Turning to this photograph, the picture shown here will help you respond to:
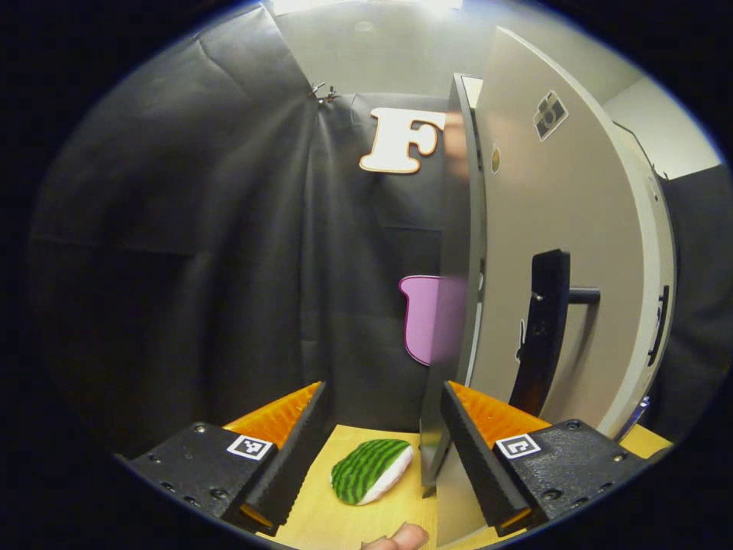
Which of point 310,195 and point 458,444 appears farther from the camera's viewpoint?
point 310,195

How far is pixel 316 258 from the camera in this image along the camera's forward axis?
64.3cm

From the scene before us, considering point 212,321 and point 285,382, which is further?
point 285,382

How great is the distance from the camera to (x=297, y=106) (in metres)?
0.548

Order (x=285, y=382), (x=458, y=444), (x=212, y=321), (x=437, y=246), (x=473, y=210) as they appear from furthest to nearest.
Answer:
(x=437, y=246) → (x=285, y=382) → (x=212, y=321) → (x=473, y=210) → (x=458, y=444)

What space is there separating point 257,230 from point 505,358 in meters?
0.512

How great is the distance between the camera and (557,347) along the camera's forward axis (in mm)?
84

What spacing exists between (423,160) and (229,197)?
51.4cm

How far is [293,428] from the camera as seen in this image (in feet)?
0.277

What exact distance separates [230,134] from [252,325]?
0.444 metres

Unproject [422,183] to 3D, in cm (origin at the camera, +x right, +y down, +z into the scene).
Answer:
(14.9, -28.4, 61.1)

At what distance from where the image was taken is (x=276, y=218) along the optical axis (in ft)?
1.750

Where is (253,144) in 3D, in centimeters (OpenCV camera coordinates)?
(-25.3, -32.2, 42.2)

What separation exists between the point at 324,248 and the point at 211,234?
33.8cm

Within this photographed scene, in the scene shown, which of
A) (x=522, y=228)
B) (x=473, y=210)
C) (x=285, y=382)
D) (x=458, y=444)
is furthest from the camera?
(x=285, y=382)

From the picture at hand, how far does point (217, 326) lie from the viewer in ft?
1.204

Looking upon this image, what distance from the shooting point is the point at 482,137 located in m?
0.293

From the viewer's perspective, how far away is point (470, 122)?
0.297 meters

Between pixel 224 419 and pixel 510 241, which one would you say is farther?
pixel 224 419

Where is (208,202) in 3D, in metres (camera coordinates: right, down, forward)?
(-0.274, -0.141, 0.338)

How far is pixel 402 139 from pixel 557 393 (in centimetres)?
75.2

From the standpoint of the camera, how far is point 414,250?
2.037ft

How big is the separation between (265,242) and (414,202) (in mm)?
394
